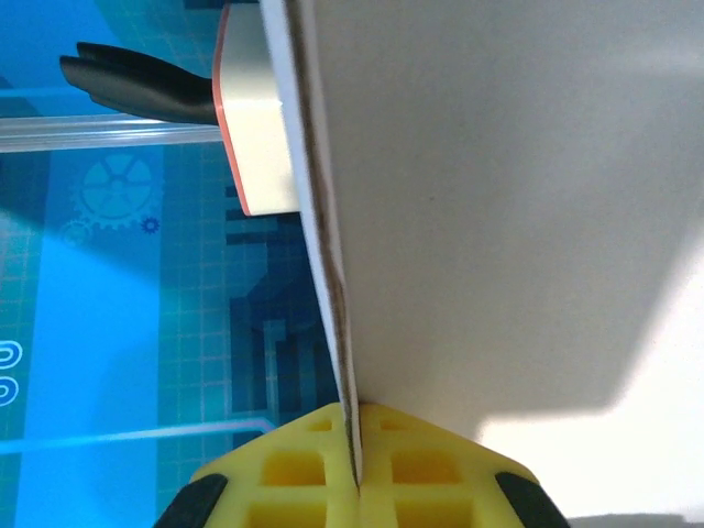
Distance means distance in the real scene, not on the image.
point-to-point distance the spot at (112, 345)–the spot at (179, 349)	4.0in.
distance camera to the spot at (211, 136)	29.3in.
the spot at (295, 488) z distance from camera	2.4in.
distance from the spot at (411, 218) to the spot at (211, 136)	29.7in.
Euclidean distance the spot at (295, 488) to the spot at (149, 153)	31.4in.
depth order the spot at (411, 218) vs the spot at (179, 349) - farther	The spot at (179, 349).
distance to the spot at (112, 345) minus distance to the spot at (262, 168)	13.6in.
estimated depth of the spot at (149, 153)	29.1in.
